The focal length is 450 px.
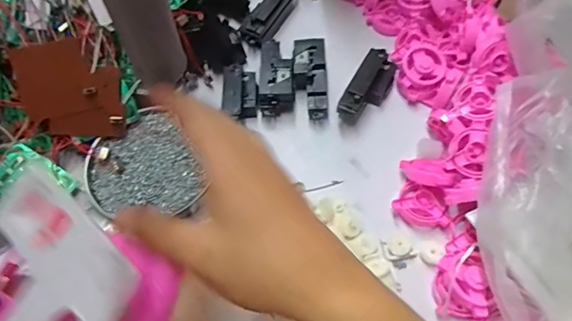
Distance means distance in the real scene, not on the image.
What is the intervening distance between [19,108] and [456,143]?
44.2 centimetres

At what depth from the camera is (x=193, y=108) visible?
0.246m

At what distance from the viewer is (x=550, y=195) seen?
0.335m

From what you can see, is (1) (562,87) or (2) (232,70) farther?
(2) (232,70)

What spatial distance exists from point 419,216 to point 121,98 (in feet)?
1.091

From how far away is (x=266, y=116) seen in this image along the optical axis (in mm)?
512

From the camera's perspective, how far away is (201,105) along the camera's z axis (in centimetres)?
24.6

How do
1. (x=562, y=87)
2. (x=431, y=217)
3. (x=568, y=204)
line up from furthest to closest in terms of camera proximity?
(x=431, y=217), (x=562, y=87), (x=568, y=204)

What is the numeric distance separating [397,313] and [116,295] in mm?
130

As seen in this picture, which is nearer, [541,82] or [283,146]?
[541,82]

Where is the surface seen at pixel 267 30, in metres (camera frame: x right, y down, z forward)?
(-0.022, -0.161, 0.549)

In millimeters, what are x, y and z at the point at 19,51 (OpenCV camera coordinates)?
(-273, -112, 456)

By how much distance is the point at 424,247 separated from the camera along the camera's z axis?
425mm

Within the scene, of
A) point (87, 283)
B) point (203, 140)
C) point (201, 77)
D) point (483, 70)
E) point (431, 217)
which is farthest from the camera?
point (201, 77)

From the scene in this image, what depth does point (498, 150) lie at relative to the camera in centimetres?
34.7

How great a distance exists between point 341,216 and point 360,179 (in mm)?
53

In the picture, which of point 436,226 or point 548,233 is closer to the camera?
point 548,233

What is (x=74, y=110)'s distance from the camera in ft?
1.542

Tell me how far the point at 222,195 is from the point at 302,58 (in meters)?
0.323

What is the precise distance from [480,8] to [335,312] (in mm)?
452

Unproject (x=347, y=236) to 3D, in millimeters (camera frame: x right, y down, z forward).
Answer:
(60, 75, 434)

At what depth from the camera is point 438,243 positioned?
423mm

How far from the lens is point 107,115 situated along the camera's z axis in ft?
1.559
